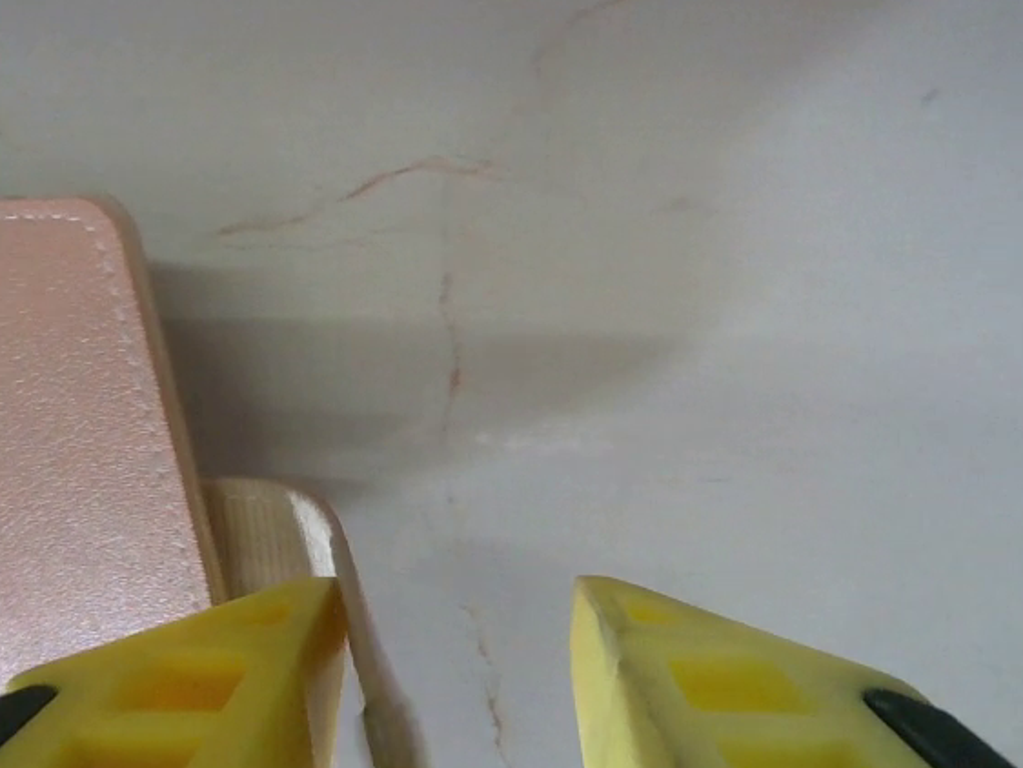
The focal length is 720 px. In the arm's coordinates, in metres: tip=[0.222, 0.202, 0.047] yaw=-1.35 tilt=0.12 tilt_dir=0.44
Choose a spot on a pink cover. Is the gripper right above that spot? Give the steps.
Pink cover: at (17, 414)
Spot straight below the gripper: (464, 484)
Error right in the image ≈ -0.062 m
Error up in the image ≈ 0.023 m
Image right, in the arm's axes = (cos(yaw), sin(yaw)) = (cos(-1.35), sin(-1.35)) = (0.219, -0.976)
Image up, in the arm's axes = (-sin(yaw), cos(yaw)) = (0.976, 0.219)
Move = error right × image right + error up × image up = -0.062 × (0.219, -0.976) + 0.023 × (0.976, 0.219) = (0.009, 0.066) m
Goal = tip + move = (0.222, 0.202) + (0.009, 0.066) = (0.231, 0.268) m
Distance to move = √(0.009² + 0.066²) = 0.067 m
Lined up (within 0.02 m)? 0.067 ≥ 0.02, so no
